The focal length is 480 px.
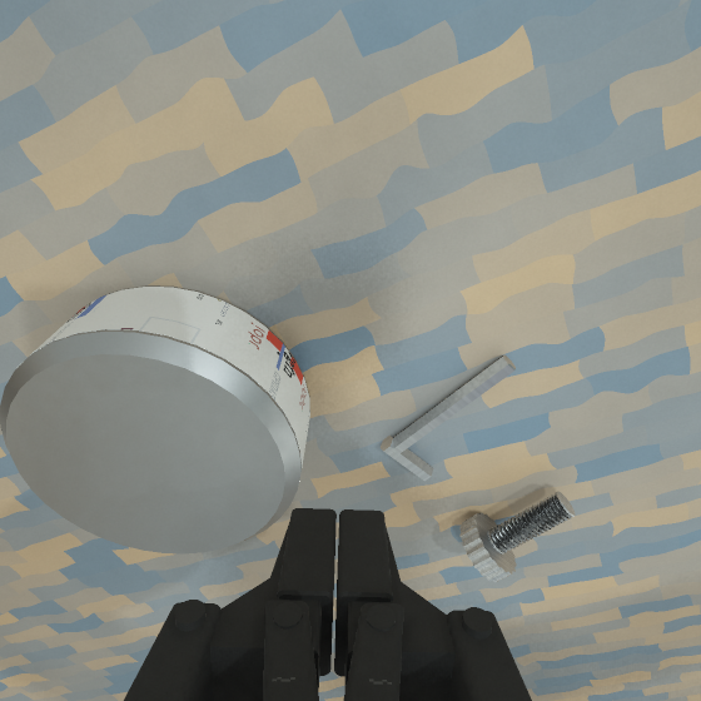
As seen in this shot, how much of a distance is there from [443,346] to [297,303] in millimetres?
48

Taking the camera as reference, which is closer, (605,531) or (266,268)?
(266,268)

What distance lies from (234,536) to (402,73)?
0.138m

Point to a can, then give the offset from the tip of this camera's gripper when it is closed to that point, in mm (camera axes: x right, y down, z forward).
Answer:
[160,421], offset (-47, -24, 20)

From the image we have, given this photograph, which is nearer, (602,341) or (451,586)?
(602,341)

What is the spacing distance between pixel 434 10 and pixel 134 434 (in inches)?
4.97

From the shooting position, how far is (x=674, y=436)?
0.168m

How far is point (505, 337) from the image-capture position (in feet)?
0.490

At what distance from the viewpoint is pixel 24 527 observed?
206 millimetres

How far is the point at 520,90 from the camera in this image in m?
0.114

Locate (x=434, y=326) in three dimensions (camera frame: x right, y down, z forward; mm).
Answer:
(26, -8, 148)

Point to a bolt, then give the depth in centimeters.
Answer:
(515, 531), 17.6 centimeters

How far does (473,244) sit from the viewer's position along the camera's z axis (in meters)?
0.134

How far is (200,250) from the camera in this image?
137 millimetres

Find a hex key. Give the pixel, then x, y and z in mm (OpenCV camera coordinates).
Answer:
(442, 413), at (31, 21, 159)

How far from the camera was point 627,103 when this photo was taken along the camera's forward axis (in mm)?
114

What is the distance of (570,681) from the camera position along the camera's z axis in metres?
0.263

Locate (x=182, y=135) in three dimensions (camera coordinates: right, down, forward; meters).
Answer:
(-0.043, -0.054, 0.121)

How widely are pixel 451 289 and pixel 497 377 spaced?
0.032m
